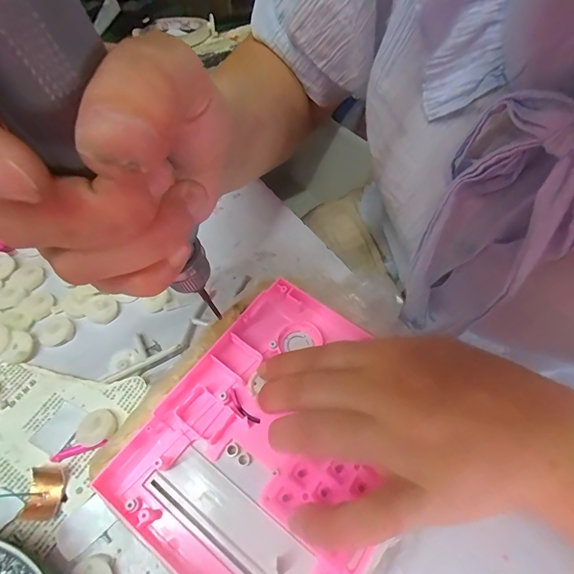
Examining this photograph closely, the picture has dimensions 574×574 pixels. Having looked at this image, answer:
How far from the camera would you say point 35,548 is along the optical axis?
0.200 metres

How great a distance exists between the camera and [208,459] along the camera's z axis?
20.3cm

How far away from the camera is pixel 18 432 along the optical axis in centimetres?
22.8

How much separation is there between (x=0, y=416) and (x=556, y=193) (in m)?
0.345

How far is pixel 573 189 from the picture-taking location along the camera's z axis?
163 mm

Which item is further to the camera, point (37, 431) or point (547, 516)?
point (37, 431)

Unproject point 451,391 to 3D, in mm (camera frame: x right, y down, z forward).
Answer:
(72, 46, 157)

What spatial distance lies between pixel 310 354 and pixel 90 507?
6.32 inches

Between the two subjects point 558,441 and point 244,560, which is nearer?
point 558,441

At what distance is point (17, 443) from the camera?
225 mm

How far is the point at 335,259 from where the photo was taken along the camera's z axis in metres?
0.321

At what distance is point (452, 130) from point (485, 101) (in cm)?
2.2

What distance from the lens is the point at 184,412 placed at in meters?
0.212

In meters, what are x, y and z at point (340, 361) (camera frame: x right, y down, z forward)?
(0.028, 0.039, 0.186)

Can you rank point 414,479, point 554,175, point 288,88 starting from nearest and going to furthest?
point 414,479 → point 554,175 → point 288,88

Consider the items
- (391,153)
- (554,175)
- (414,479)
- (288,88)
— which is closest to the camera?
(414,479)

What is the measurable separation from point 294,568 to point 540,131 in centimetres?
23.8

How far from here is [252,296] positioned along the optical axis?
0.249 meters

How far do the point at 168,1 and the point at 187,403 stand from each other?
1.937ft

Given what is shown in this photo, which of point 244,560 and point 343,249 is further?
point 343,249

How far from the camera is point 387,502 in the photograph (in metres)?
0.137

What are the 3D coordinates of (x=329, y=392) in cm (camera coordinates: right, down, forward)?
(2.0, 5.0, 16.8)

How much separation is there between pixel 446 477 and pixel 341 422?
0.148 feet
